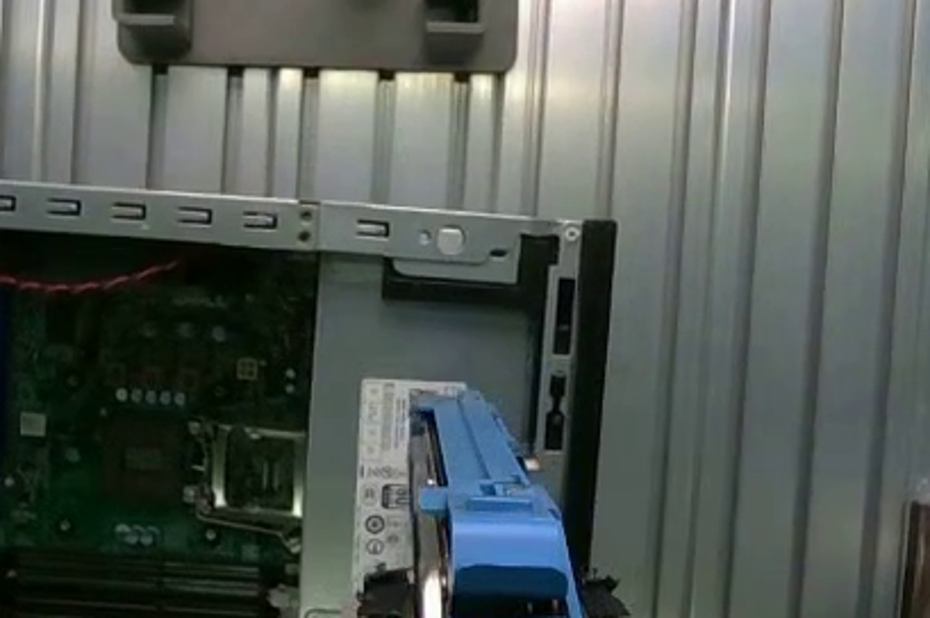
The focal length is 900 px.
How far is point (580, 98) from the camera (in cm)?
47.6
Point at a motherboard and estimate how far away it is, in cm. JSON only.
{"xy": [73, 414], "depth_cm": 45.7}
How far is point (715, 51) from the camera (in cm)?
47.7
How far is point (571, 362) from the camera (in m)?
0.310
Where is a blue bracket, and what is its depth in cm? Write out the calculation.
Position in the image: (515, 612)
Opposite edges: (449, 601), (573, 589)
Size in the image = √((573 − 449)² + (601 − 589)²) = 125 px
Physical size ≈ 1.9 cm
Depth = focal length × physical size ÷ size in the image = 900 × 1.9 ÷ 125 = 13.7 cm
